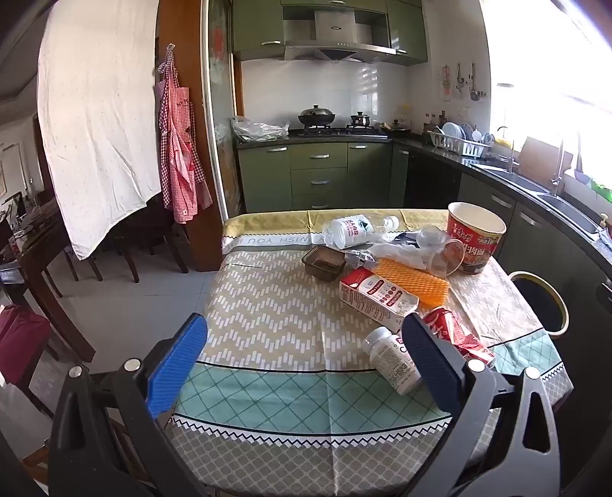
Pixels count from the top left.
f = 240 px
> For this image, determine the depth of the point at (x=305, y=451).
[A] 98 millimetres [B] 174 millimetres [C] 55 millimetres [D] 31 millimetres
[B]
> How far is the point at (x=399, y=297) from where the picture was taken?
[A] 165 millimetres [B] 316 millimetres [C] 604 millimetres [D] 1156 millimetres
[B]
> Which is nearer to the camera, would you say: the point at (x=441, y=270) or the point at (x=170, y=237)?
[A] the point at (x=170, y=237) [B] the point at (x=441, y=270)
[B]
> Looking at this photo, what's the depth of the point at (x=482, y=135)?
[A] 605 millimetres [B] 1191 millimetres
[B]
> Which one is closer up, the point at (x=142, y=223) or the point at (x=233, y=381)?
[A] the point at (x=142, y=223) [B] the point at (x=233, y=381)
[B]
